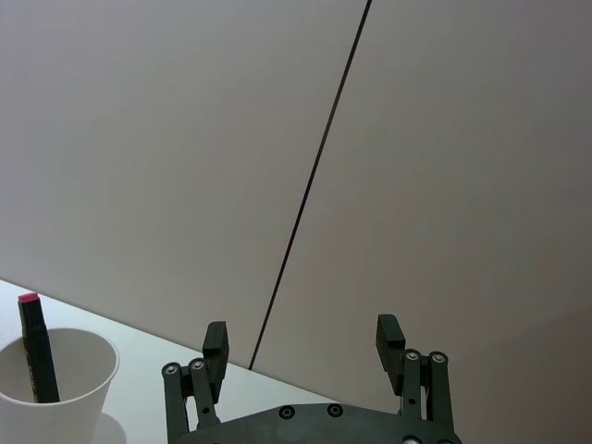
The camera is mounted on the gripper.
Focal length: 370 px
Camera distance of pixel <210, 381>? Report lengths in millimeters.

about 140 millimeters

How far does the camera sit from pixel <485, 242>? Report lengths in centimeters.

about 41 centimeters

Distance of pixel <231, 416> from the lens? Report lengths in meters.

about 0.43 meters

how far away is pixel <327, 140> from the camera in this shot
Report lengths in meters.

about 0.41 meters

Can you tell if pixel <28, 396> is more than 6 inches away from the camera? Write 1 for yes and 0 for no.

1

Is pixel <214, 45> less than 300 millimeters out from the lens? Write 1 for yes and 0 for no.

0

